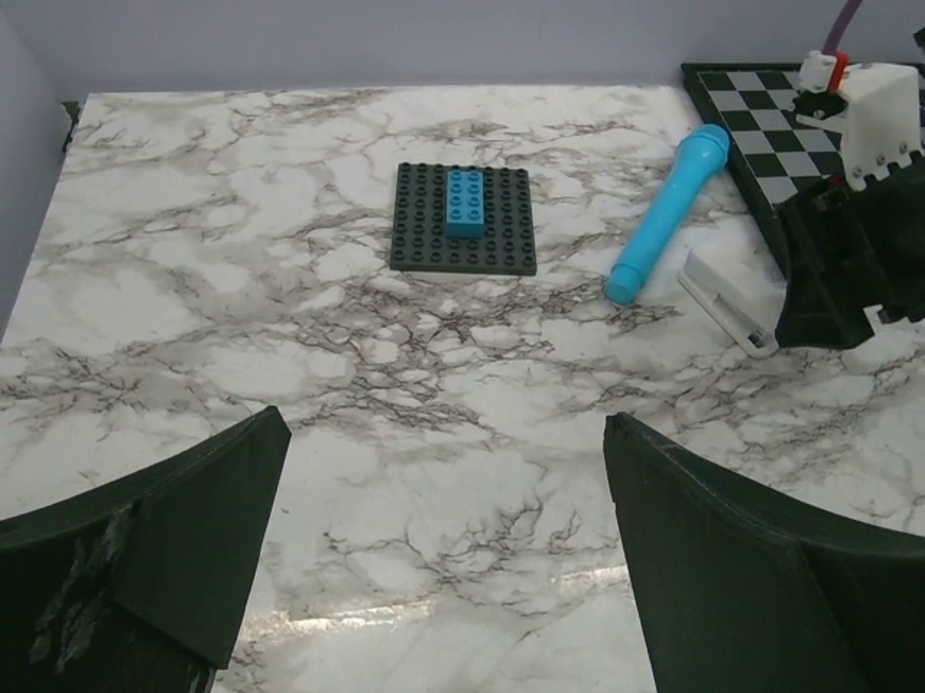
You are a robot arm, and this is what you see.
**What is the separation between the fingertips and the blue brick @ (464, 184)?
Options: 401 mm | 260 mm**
401 mm

